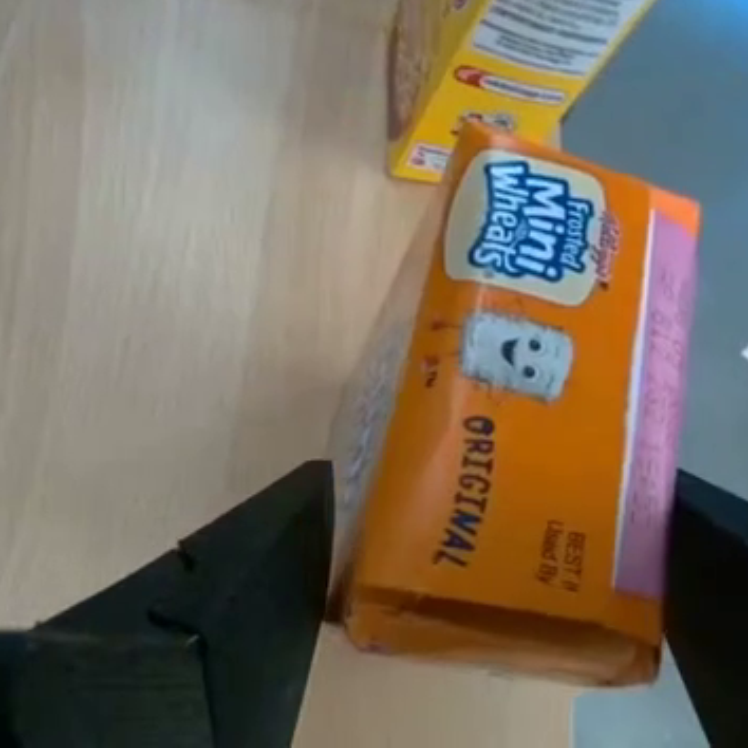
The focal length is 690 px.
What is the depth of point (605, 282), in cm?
9.2
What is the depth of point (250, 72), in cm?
23.7
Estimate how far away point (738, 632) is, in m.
0.075
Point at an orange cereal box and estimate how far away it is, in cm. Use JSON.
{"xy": [529, 410], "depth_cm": 8.4}
